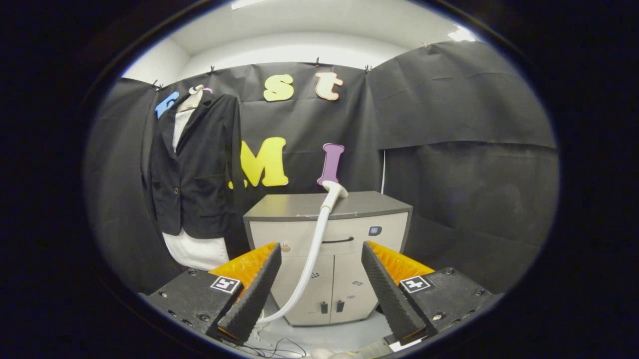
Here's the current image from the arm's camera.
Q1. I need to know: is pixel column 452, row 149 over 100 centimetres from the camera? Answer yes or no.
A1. no

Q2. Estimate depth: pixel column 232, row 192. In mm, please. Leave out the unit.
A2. 492

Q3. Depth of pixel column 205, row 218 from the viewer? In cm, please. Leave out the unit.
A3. 41.8

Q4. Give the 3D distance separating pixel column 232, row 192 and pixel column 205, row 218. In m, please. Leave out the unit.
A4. 0.150

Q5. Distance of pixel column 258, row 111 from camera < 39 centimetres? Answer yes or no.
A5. no

